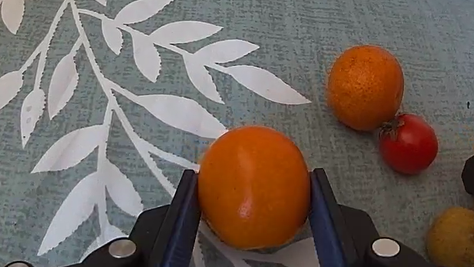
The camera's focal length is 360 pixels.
When adding a border on one side to centre the small red tomato-like fruit at (405, 140), which side is left without a border, left or right?
A: left B: right
A
Suppose the picture is spun 180°: on which side of the small red tomato-like fruit at (405, 140) does the large round orange at (252, 172) land, right or left?
A: right B: left
A
